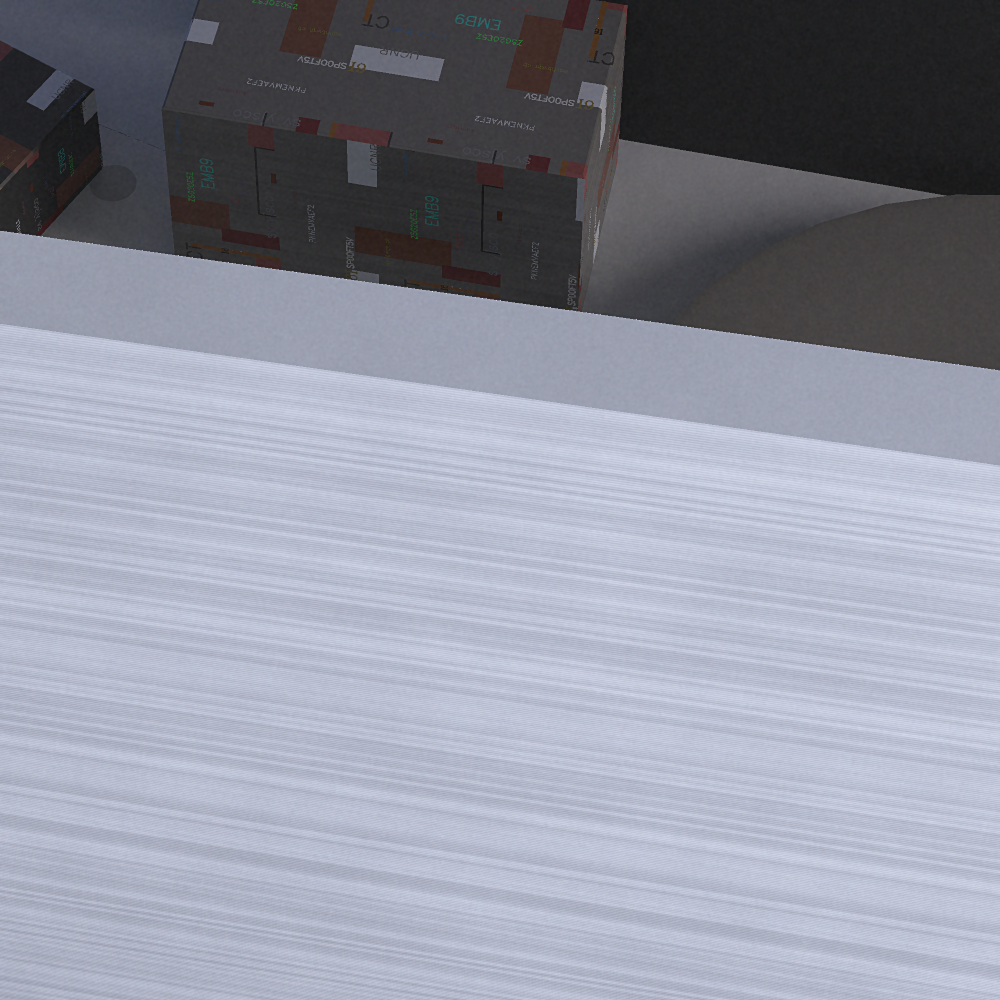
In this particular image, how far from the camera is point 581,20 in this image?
1132mm

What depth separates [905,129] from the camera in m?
1.171

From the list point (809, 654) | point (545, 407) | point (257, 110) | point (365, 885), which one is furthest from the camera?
point (257, 110)

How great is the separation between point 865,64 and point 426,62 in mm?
139

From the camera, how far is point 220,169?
1128 millimetres

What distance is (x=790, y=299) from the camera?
1145mm

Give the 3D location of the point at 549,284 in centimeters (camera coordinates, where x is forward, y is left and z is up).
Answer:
(114.1, -1.5, 6.6)

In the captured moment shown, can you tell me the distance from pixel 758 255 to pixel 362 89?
134 mm

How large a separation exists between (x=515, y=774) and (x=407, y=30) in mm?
440

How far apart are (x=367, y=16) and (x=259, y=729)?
0.438 m

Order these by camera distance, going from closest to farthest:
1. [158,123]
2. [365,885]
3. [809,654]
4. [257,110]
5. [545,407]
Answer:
[545,407] < [809,654] < [365,885] < [257,110] < [158,123]

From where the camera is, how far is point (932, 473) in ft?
2.072

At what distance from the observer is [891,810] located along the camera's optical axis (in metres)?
0.724

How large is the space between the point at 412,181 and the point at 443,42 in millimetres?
46

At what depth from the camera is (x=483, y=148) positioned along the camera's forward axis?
1.102m

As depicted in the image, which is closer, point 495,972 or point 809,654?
point 809,654

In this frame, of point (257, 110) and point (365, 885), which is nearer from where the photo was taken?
point (365, 885)

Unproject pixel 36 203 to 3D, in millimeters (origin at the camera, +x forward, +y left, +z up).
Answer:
(1164, 145, 93)

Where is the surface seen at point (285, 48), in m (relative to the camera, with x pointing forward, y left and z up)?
(1.123, 0.065, 0.136)

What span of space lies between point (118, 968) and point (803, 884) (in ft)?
0.559

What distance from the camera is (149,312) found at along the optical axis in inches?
25.30

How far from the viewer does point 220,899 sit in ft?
2.625

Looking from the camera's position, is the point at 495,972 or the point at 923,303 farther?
the point at 923,303
